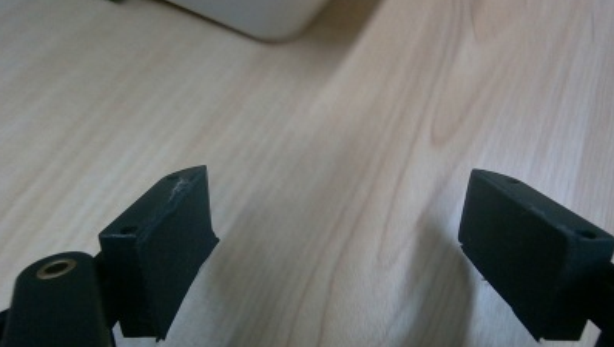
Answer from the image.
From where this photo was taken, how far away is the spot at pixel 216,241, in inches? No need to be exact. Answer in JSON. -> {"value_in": 4}
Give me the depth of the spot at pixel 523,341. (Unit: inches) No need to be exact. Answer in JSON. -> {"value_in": 4}
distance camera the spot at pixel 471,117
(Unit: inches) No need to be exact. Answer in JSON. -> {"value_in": 5}
